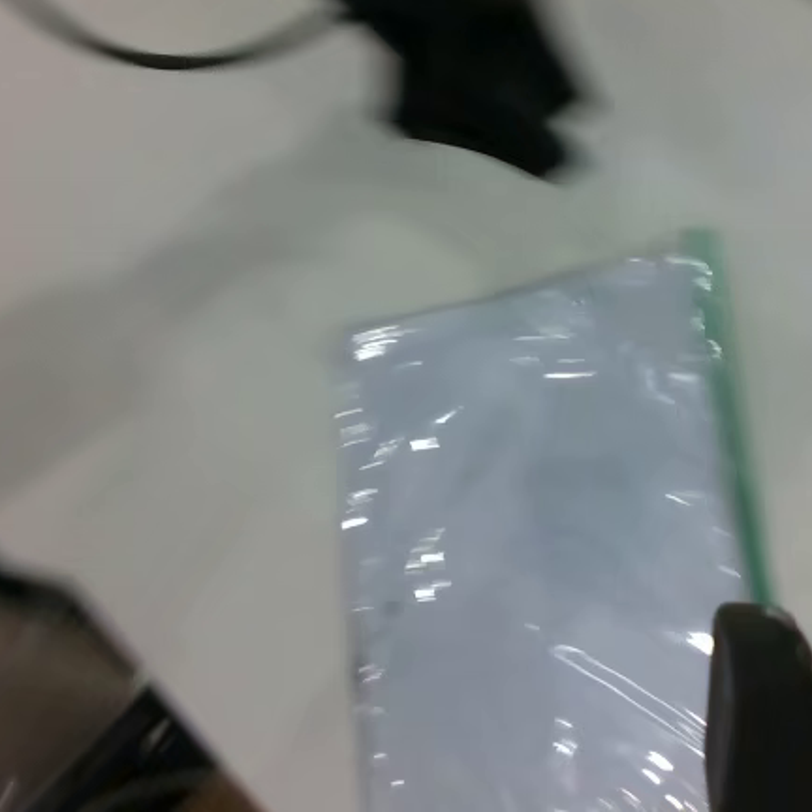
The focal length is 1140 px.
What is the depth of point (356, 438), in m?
0.683
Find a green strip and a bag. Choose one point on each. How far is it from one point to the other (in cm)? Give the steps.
Green strip: pixel (737, 453), depth: about 63.5 cm
Bag: pixel (530, 514), depth: about 64.6 cm
Offset in the image plane: about 11.9 cm
Depth offset = 64.6 - 63.5 = 1.1 cm
Distance = sqrt(offset in the image plane^2 + depth offset^2) = sqrt(11.9^2 + 1.1^2) = 12.0 cm
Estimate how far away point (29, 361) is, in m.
0.749
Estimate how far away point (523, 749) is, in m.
0.605
